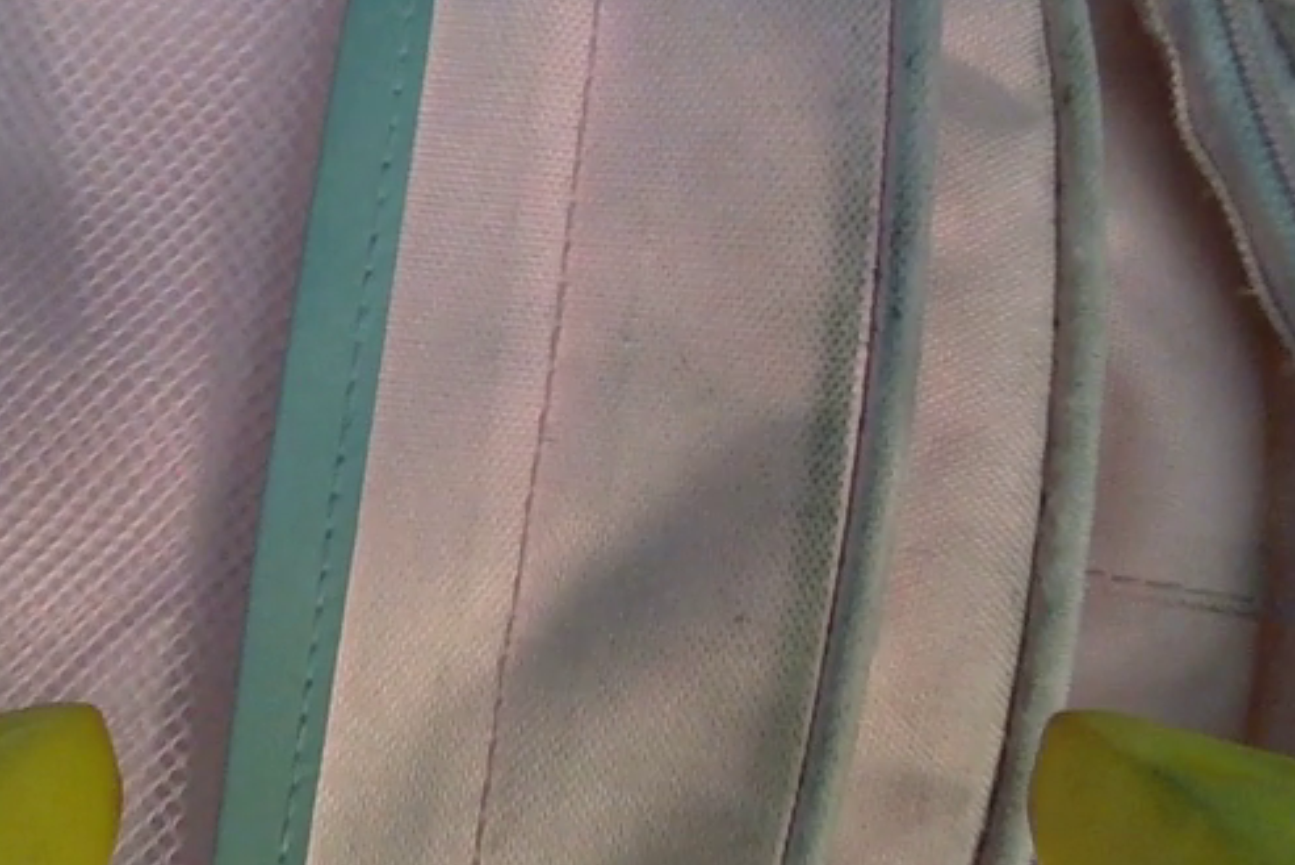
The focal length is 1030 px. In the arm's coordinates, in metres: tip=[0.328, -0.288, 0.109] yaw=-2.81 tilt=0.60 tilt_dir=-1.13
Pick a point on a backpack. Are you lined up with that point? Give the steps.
Backpack: pixel (634, 287)
Going straight down, the gripper lands at: (576, 741)
Gap right in the picture ≈ 0.006 m
Gap up in the picture ≈ 0.045 m
Picture right, in the arm's axes = (cos(yaw), sin(yaw)) = (cos(-2.81), sin(-2.81)) = (-0.946, -0.326)
Picture up, in the arm's axes = (-sin(yaw), cos(yaw)) = (0.326, -0.946)
Move = gap right × picture right + gap up × picture up = 0.006 × (-0.946, -0.326) + 0.045 × (0.326, -0.946) = (0.009, -0.045) m
New position = tip + move = (0.328, -0.288) + (0.009, -0.045) = (0.337, -0.333) m
Length of the move = √(0.009² + (-0.045)²) = 0.046 m
Lined up (within 0.02 m)? 0.046 ≥ 0.02, so no
